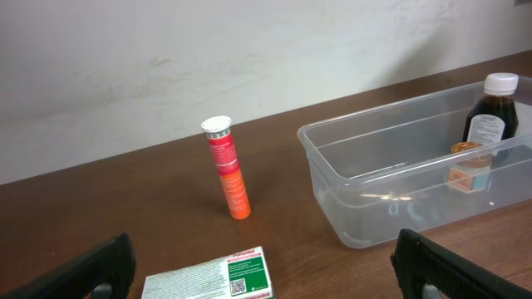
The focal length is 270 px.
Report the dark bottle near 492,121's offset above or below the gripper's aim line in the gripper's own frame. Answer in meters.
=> 0.05 m down
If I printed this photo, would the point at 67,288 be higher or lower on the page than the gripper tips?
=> lower
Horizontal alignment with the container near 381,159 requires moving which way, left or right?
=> right
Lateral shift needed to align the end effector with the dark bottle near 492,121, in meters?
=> 0.29 m to the right
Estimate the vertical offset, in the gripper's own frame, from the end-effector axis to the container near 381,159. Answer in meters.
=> 0.11 m down
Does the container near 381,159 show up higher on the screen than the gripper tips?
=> yes
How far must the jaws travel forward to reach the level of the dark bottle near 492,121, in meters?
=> 0.26 m
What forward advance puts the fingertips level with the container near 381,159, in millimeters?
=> 271 mm
